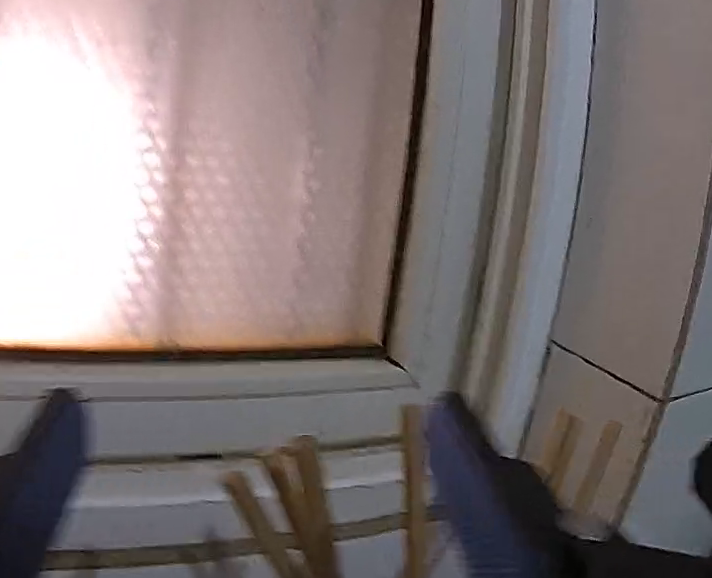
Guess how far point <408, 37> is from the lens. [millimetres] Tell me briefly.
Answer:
In this image, the depth of point <408, 37> is roughly 378 millimetres.
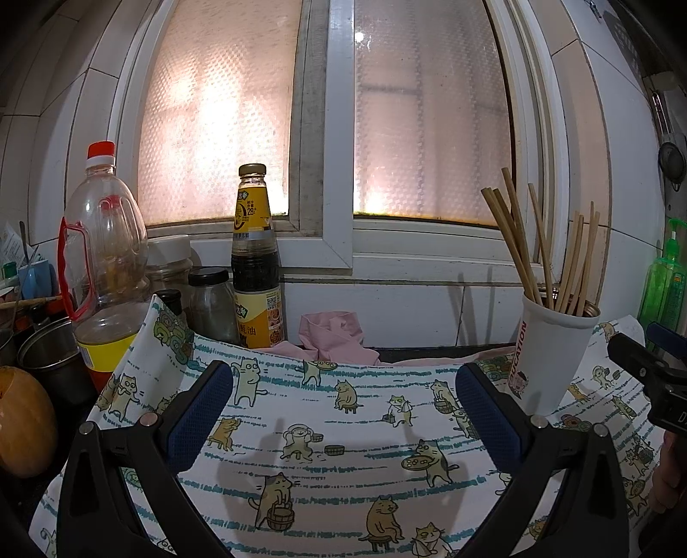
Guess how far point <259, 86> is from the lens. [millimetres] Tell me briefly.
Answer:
In this image, the depth of point <259, 86> is roughly 306 millimetres.
